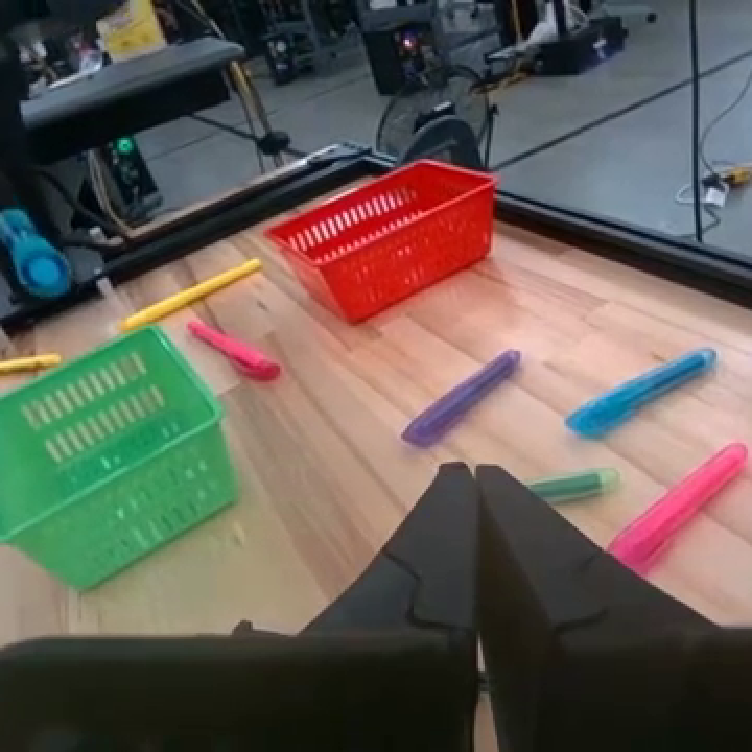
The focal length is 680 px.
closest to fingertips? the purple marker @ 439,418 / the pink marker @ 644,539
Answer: the pink marker
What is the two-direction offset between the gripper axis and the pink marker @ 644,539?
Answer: right by 8.1 cm, down by 9.4 cm
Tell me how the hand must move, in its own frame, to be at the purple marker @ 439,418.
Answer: right by 0.6 cm, down by 8.9 cm, forward by 23.3 cm
